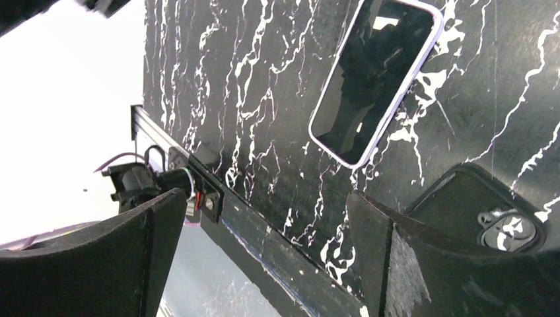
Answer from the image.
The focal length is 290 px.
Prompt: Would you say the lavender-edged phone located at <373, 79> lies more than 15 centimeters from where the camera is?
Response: yes

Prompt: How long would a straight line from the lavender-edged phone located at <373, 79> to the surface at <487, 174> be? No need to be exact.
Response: 12 centimeters

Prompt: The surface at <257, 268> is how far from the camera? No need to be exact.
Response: 45 centimeters

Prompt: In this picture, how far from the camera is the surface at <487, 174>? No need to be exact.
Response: 21 centimeters

